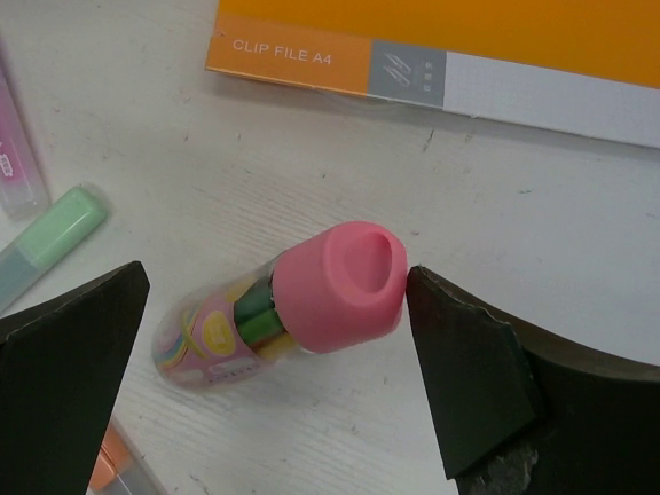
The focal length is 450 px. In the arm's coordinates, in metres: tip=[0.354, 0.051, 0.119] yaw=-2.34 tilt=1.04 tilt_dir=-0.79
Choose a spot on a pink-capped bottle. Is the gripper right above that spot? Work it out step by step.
Pink-capped bottle: at (305, 300)
Spot straight below the gripper: (274, 277)
Offset right in the picture: about 0.010 m
Offset up in the picture: about -0.007 m
Picture right, in the arm's axes = (cos(yaw), sin(yaw)) = (cos(-2.34), sin(-2.34)) = (-0.696, -0.718)
Picture up, in the arm's axes = (-sin(yaw), cos(yaw)) = (0.718, -0.696)
Move = offset right * picture right + offset up * picture up = 0.010 * (-0.696, -0.718) + (-0.007) * (0.718, -0.696) = (-0.012, -0.002) m
Target = tip + move = (0.354, 0.051) + (-0.012, -0.002) = (0.342, 0.049) m
Length of the move = sqrt((-0.012)^2 + (-0.002)^2) = 0.012 m
Lined up (within 0.02 m)? 0.012 < 0.02, so yes
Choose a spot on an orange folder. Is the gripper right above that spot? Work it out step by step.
Orange folder: at (431, 2)
Spot straight below the gripper: (274, 277)
Offset right in the picture: about 0.085 m
Offset up in the picture: about 0.158 m
Picture right, in the arm's axes = (cos(yaw), sin(yaw)) = (cos(-2.34), sin(-2.34)) = (-0.696, -0.718)
Picture up, in the arm's axes = (-sin(yaw), cos(yaw)) = (0.718, -0.696)
Move = offset right * picture right + offset up * picture up = 0.085 * (-0.696, -0.718) + 0.158 * (0.718, -0.696) = (0.054, -0.171) m
Target = tip + move = (0.354, 0.051) + (0.054, -0.171) = (0.408, -0.120) m
Length of the move = sqrt(0.054^2 + (-0.171)^2) = 0.179 m
Lined up (within 0.02 m)? 0.179 >= 0.02, so no
